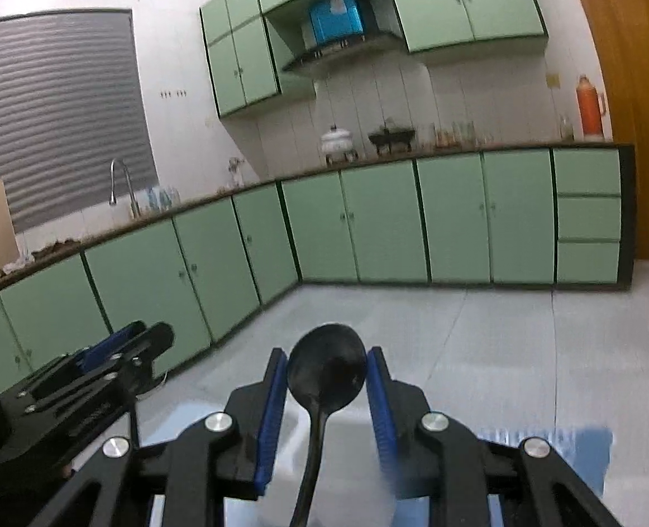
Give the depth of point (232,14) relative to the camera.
roughly 2.0 metres
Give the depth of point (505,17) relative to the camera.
roughly 1.2 metres
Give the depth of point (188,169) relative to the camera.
roughly 2.3 metres
